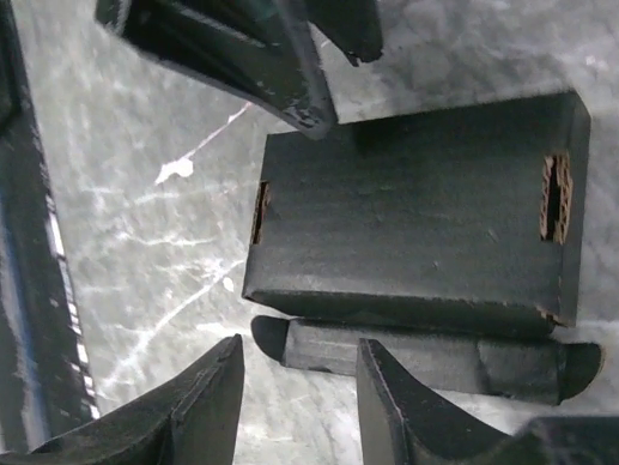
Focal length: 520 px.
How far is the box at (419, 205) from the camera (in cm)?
21.3
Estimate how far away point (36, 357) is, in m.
0.377
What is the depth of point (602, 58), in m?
0.192
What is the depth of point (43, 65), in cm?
40.3
